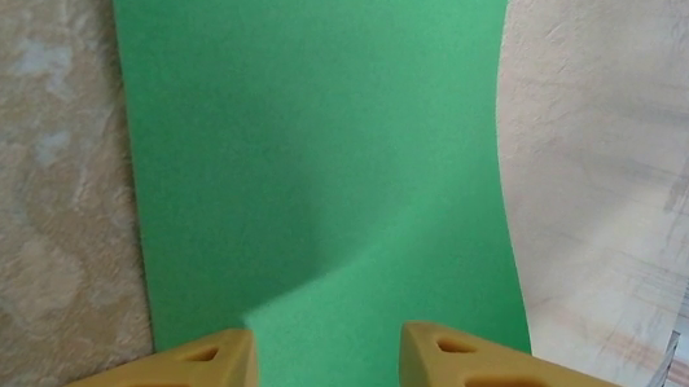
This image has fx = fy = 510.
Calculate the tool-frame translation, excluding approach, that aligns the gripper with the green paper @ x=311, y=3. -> left by 0.2 cm / up by 5.9 cm
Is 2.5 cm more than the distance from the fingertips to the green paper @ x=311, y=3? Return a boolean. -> false
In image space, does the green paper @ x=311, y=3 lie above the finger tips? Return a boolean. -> true
